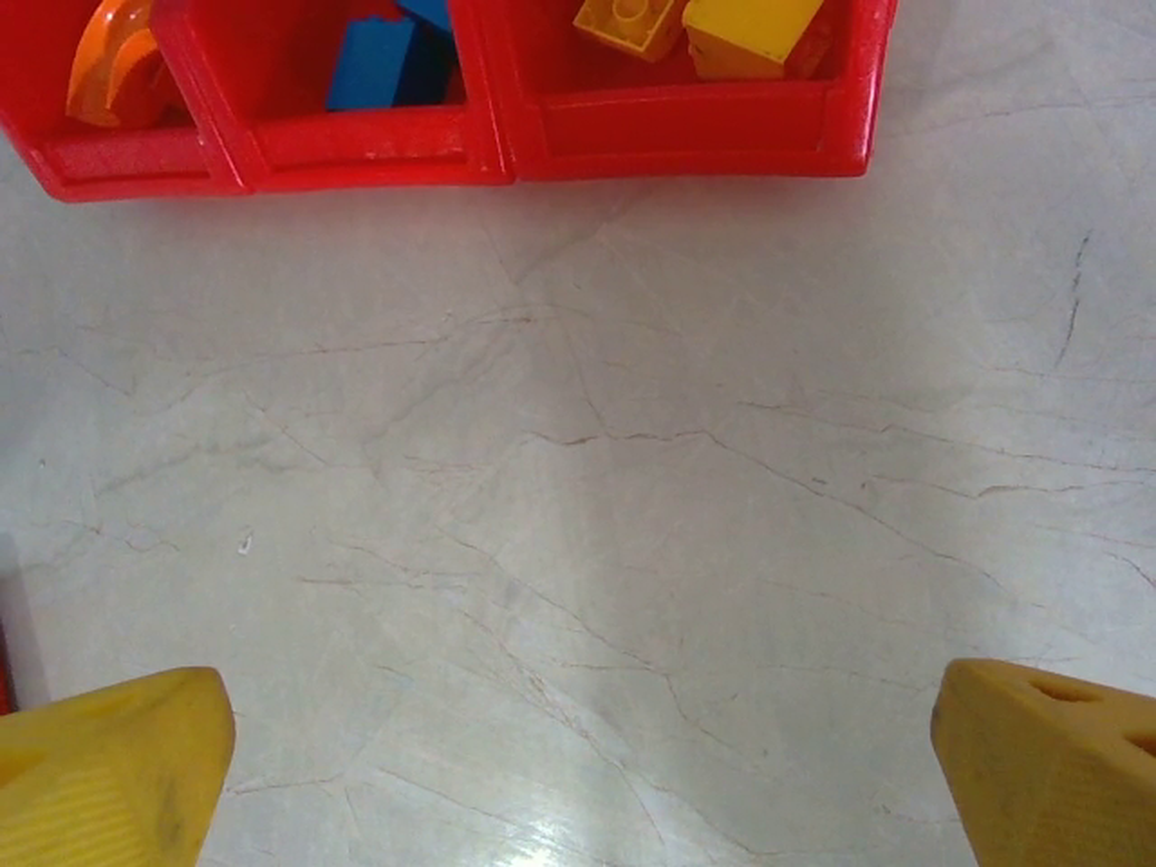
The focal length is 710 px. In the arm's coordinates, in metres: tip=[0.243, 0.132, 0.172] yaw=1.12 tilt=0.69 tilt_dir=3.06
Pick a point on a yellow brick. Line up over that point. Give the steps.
Yellow brick: pixel (640, 27)
Spot straight below the gripper: (712, 614)
Error right in the picture ≈ -0.013 m
Error up in the picture ≈ 0.210 m
Picture right, in the arm's axes = (cos(yaw), sin(yaw)) = (cos(1.12), sin(1.12)) = (0.436, 0.900)
Picture up, in the arm's axes = (-sin(yaw), cos(yaw)) = (-0.900, 0.436)
Move = error right × picture right + error up × picture up = -0.013 × (0.436, 0.900) + 0.210 × (-0.900, 0.436) = (-0.195, 0.080) m
Target = tip + move = (0.243, 0.132) + (-0.195, 0.080) = (0.048, 0.212) m
Distance to move = √((-0.195)² + 0.080²) = 0.211 m
Lined up before moving (within 0.02 m)? 0.211 ≥ 0.02, so no
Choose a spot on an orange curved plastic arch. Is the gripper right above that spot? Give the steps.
Orange curved plastic arch: pixel (121, 85)
Spot straight below the gripper: (712, 614)
Error right in the picture ≈ -0.249 m
Error up in the picture ≈ 0.233 m
Picture right, in the arm's axes = (cos(yaw), sin(yaw)) = (cos(1.12), sin(1.12)) = (0.436, 0.900)
Picture up, in the arm's axes = (-sin(yaw), cos(yaw)) = (-0.900, 0.436)
Move = error right × picture right + error up × picture up = -0.249 × (0.436, 0.900) + 0.233 × (-0.900, 0.436) = (-0.318, -0.123) m
Target = tip + move = (0.243, 0.132) + (-0.318, -0.123) = (-0.075, 0.009) m
Distance to move = √((-0.318)² + (-0.123)²) = 0.341 m
Lined up (within 0.02 m)? 0.341 ≥ 0.02, so no
